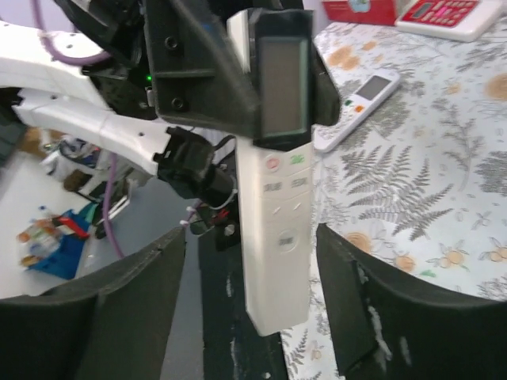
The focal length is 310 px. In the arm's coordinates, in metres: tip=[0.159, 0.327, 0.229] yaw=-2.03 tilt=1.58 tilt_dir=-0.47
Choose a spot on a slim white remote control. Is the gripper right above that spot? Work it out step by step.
Slim white remote control: pixel (372, 94)
Where the gripper would land: (250, 233)
Offset right in the picture ≈ 0.062 m
Offset up in the picture ≈ 0.290 m
Picture right, in the arm's axes = (cos(yaw), sin(yaw)) = (cos(-2.03), sin(-2.03)) = (-0.443, -0.896)
Picture up, in the arm's axes = (-sin(yaw), cos(yaw)) = (0.896, -0.443)
Move = offset right × picture right + offset up × picture up = 0.062 × (-0.443, -0.896) + 0.290 × (0.896, -0.443) = (0.232, -0.184) m
Target = tip + move = (0.159, 0.327) + (0.232, -0.184) = (0.391, 0.143) m
Length of the move = √(0.232² + (-0.184)²) = 0.296 m
Lined up (within 0.02 m)? 0.296 ≥ 0.02, so no
